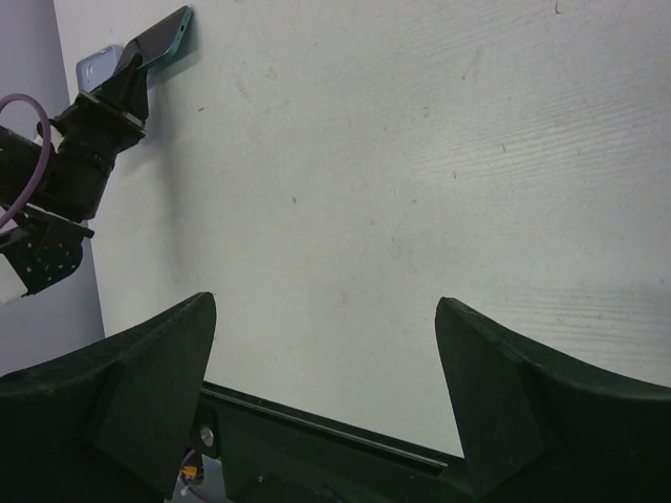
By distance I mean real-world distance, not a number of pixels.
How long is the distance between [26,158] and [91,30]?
34.9 centimetres

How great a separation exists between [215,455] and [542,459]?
570mm

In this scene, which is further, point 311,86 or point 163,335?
point 311,86

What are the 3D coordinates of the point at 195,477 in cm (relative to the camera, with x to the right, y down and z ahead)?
(-19.8, 32.7, 58.8)

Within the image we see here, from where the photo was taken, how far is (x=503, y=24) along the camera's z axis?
0.27 meters

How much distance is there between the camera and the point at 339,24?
1.141 ft

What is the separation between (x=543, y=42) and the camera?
253 mm

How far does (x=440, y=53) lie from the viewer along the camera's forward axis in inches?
11.64

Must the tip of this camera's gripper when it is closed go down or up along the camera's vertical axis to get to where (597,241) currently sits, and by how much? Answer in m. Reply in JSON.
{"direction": "up", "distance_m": 0.024}

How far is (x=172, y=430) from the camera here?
0.352 ft

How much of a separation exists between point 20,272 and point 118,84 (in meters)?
0.24

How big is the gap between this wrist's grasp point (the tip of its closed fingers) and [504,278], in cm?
18.4

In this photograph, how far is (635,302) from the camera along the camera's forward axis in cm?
24.0

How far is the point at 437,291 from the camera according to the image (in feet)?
1.05

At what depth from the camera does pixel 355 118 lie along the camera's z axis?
0.35m

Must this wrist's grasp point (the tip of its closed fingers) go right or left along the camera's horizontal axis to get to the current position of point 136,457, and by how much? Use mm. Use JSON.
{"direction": "left", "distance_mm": 39}

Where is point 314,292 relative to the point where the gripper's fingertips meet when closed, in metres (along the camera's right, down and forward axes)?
(-0.016, 0.023, 0.256)

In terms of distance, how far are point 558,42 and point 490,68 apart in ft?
0.14

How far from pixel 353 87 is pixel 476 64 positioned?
105 mm

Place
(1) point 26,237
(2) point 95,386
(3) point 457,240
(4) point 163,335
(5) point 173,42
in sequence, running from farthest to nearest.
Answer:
1. (5) point 173,42
2. (1) point 26,237
3. (3) point 457,240
4. (4) point 163,335
5. (2) point 95,386

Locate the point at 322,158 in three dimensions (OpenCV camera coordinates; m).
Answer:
(-0.010, -0.083, 0.377)

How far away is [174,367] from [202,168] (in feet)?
1.40

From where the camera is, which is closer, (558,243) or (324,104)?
(558,243)

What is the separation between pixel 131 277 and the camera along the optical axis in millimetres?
659

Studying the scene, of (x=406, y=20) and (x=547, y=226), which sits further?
(x=406, y=20)

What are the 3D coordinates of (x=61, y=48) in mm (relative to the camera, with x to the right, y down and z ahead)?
(-481, -356, 722)

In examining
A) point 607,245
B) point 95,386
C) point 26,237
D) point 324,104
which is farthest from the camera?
point 26,237
